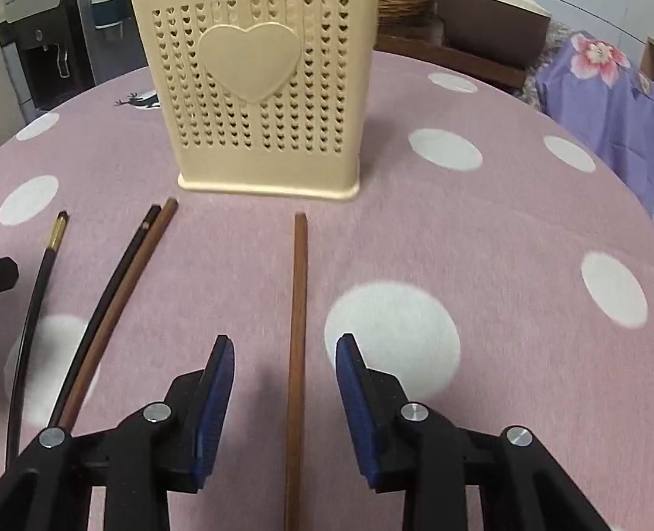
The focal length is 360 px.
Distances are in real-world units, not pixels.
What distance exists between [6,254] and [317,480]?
26.8cm

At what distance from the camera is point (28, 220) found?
0.724 feet

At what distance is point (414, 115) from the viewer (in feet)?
1.129

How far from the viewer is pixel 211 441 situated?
0.265 ft

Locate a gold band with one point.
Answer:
(55, 235)

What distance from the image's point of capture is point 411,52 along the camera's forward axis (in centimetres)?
59.9

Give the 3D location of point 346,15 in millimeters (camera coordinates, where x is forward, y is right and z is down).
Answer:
(151, 14, -126)

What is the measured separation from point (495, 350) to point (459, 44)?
24.91 inches

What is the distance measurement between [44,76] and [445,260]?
1107 millimetres

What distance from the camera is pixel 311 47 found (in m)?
0.164

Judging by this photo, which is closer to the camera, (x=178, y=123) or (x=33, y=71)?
(x=178, y=123)

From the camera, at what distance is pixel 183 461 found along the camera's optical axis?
0.065m

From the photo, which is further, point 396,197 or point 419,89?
point 419,89

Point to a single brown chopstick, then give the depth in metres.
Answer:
(297,344), 0.172 metres

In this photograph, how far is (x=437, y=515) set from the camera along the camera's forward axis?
5.1 centimetres

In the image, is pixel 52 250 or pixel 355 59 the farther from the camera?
pixel 52 250

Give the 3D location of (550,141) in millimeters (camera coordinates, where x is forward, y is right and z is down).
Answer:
(343, 265, -139)

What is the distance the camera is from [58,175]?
0.262m

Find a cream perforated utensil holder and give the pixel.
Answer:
(267,93)

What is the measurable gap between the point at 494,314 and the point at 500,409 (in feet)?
0.186
